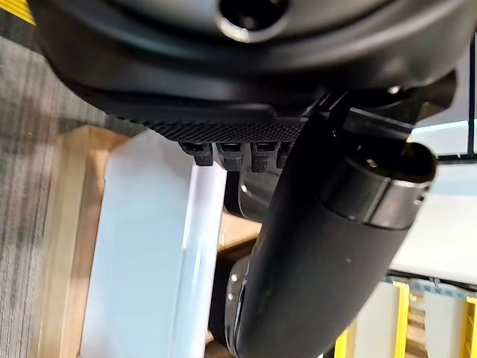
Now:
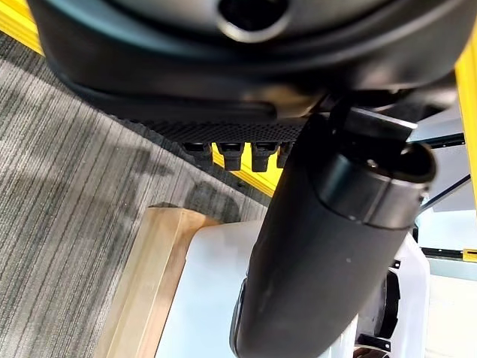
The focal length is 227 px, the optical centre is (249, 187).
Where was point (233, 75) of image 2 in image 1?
on the gripper
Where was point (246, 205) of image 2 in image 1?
hidden
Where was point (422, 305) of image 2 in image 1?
hidden
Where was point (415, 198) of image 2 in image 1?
on the gripper
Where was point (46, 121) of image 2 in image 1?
out of view
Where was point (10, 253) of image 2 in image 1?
out of view
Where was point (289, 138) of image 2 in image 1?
on the gripper
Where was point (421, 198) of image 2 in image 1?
on the gripper
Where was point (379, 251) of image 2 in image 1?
on the gripper
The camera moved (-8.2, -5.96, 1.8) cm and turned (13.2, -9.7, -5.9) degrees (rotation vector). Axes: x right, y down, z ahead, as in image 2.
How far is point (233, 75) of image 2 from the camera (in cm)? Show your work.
In image 1: it moves with the camera, so can't triangulate
Depth ≈ 5.1 cm
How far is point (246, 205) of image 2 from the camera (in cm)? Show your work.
In image 1: hidden, so can't triangulate
Depth ≈ 72.8 cm
